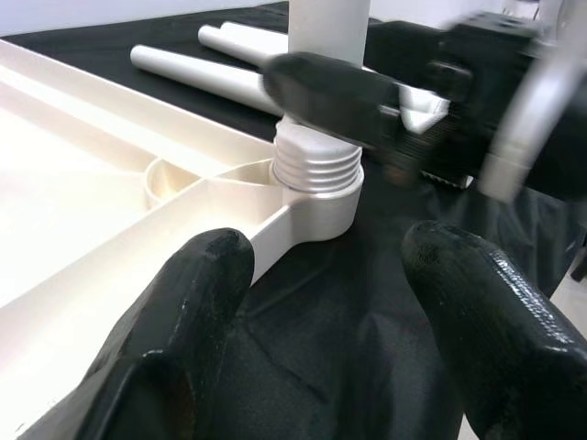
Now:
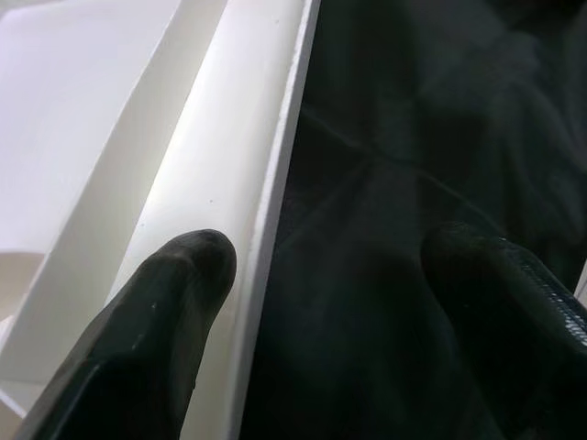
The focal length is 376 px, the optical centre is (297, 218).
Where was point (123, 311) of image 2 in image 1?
on the gripper
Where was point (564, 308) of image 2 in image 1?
on the gripper
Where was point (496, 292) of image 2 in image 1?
on the gripper
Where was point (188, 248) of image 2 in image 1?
on the gripper
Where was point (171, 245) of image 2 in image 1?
on the gripper
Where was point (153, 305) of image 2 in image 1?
on the gripper
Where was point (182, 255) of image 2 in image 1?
on the gripper
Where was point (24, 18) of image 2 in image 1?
out of view
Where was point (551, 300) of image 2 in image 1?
on the gripper
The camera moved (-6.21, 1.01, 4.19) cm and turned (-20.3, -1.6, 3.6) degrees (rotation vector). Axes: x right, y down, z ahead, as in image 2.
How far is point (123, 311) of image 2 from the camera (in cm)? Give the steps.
In image 1: it moves with the camera, so can't triangulate
Depth: about 6.2 cm
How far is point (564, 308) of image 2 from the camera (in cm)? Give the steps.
In image 1: it moves with the camera, so can't triangulate
Depth: about 6.0 cm
